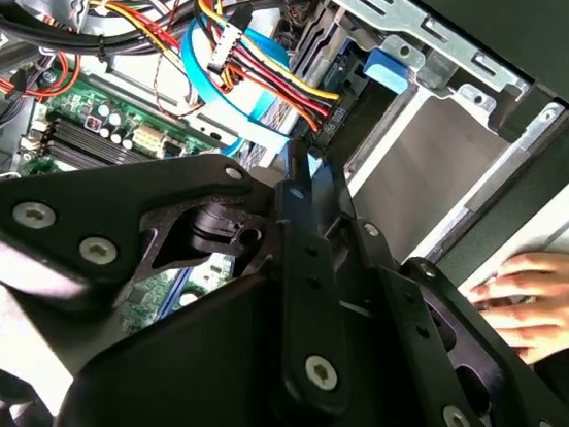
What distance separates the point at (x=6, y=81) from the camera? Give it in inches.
9.9 in.
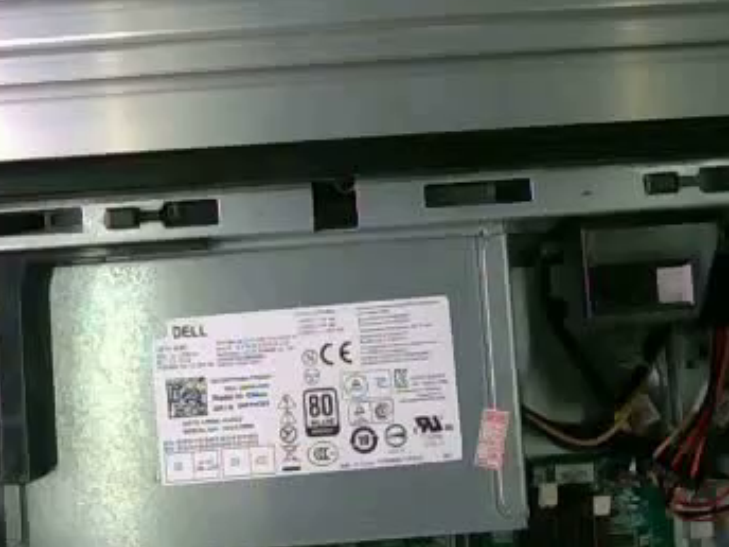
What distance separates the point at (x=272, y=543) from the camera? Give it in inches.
8.4 in.
